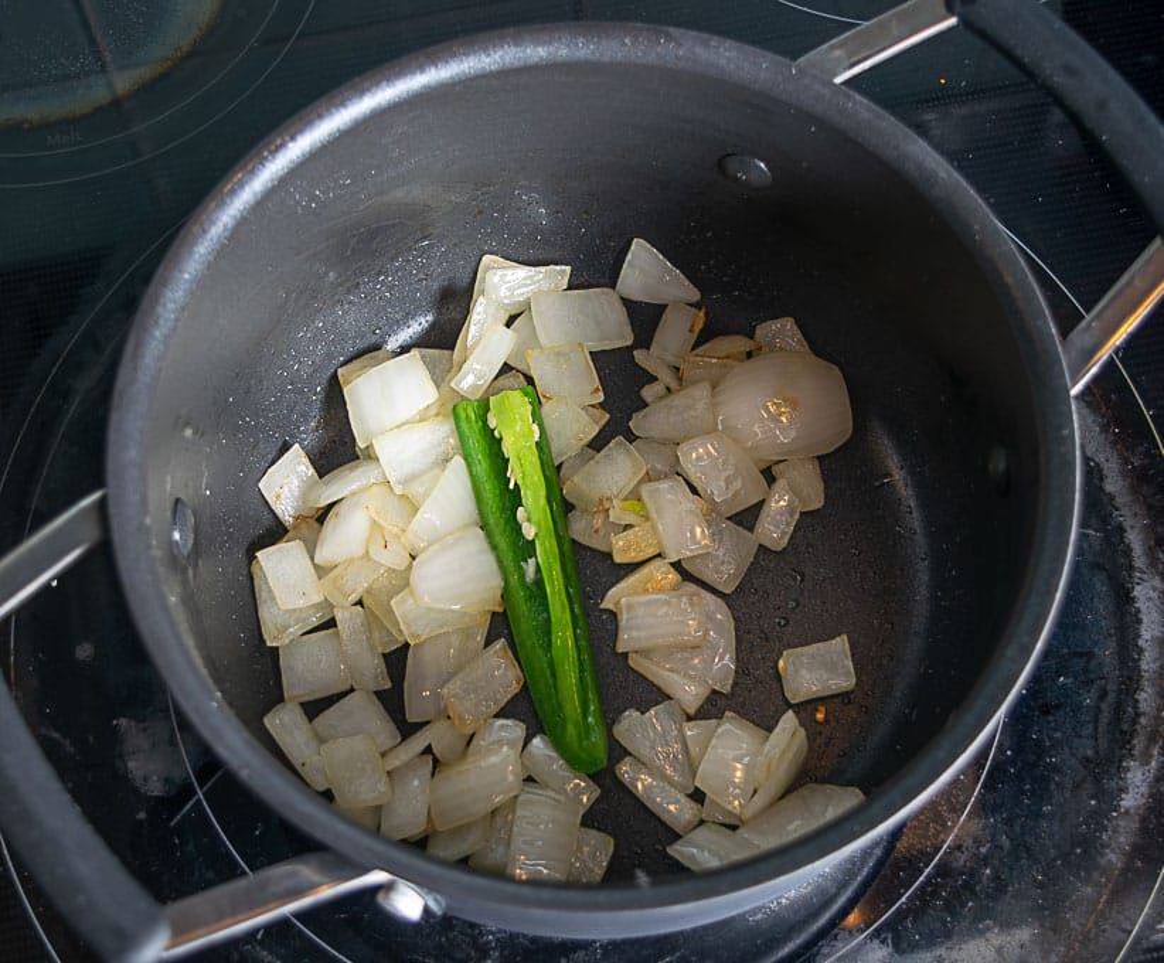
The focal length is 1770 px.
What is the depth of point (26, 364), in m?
0.452
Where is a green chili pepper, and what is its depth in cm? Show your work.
Location: (535, 565)
Endpoints: (493, 395), (586, 769)
Apparent span = sqrt((586 - 493)**2 + (769 - 395)**2) = 385 px
Actual span ~ 9.6 cm
Depth = focal length * actual span / apparent span = 1770 * 9.6 / 385 = 44.1 cm
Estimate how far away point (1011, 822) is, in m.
0.415
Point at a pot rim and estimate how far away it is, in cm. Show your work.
Location: (680, 887)
Endpoints: (121, 391), (1069, 561)
Apparent span = sqrt((1069 - 121)**2 + (561 - 391)**2) = 963 px
Actual span ~ 20.1 cm
Depth = focal length * actual span / apparent span = 1770 * 20.1 / 963 = 36.9 cm
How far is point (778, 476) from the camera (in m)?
0.462
